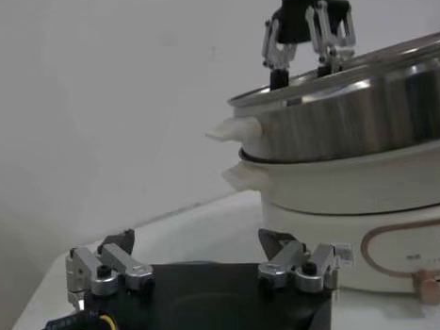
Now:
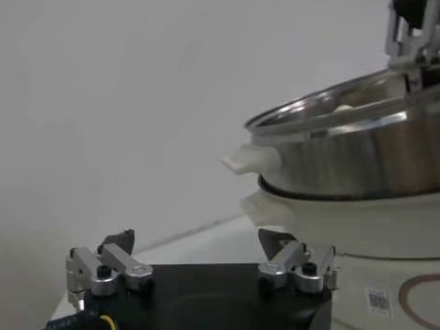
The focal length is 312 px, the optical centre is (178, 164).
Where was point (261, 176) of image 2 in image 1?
[242, 149]
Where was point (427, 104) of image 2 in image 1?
[386, 72]
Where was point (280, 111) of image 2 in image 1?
[261, 92]
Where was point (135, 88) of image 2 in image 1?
[121, 70]
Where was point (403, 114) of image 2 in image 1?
[367, 81]
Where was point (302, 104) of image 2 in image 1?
hidden
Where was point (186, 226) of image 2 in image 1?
[168, 208]
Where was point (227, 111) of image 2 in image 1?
[210, 97]
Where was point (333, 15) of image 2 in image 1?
hidden
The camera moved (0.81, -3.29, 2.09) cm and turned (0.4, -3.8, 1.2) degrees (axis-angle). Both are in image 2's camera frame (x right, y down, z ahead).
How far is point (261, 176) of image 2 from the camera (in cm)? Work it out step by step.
Match in image 1: (242, 149)
Lens distortion: small
With the camera's turn undone = (242, 149) rotated by (-0.4, 3.8, -1.2) degrees = (264, 149)
Disparity in y = 149 - 176 = -27 px
Pixels from centre = 149 - 164 = -15 px
Depth = (focal length · move down - pixels from centre · move ahead) / disparity = (312 · (-3.29) - (-15) · 2.09) / (-27) = (-1026.48 - (-31.35)) / (-27) = -995.13 / (-27) = 36.9 cm
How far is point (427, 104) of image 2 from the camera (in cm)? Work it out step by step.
Match in image 1: (386, 72)
Lens distortion: small
With the camera's turn undone = (386, 72) rotated by (-0.4, 3.8, -1.2) degrees = (415, 65)
Disparity in y = 65 - 104 = -39 px
Pixels from centre = 65 - 164 = -99 px
Depth = (focal length · move down - pixels from centre · move ahead) / disparity = (312 · (-3.29) - (-99) · 2.09) / (-39) = (-1026.48 - (-206.91)) / (-39) = -819.57 / (-39) = 21.0 cm
